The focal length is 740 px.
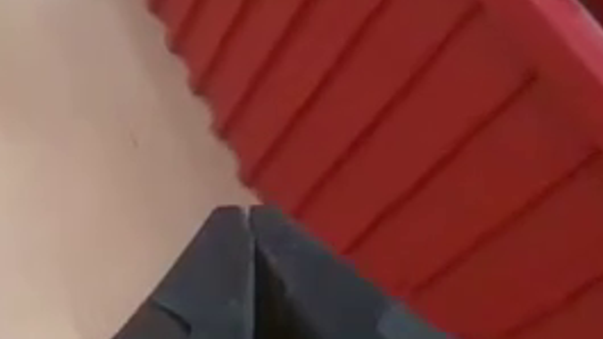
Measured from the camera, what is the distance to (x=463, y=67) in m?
0.264

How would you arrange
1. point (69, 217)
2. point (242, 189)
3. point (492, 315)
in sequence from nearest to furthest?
point (492, 315) < point (69, 217) < point (242, 189)

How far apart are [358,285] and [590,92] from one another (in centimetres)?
16.2

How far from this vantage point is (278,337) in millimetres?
85

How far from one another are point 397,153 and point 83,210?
14.5 centimetres

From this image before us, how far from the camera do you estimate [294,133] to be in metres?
0.347

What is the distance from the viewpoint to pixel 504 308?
0.275 meters

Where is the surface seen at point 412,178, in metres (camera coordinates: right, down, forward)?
(0.041, 0.003, 0.295)

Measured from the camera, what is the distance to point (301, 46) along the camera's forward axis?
0.331 meters

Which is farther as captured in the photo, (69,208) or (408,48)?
(69,208)

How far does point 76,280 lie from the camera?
0.315 metres

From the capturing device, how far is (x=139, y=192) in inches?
14.04

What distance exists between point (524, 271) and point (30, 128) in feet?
0.742

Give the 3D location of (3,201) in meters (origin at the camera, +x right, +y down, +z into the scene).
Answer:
(-0.133, 0.015, 0.316)

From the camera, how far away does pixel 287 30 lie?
0.334 meters

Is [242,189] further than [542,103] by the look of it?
Yes

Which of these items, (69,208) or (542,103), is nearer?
(542,103)

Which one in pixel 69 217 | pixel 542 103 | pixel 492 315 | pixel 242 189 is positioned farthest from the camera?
pixel 242 189

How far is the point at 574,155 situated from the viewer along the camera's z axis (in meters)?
0.239

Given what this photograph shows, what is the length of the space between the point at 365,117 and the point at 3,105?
0.569 feet

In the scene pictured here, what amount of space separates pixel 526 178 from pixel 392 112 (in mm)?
61

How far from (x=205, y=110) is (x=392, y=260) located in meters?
0.149

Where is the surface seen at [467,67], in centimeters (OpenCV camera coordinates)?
(5.6, -3.6, 26.3)
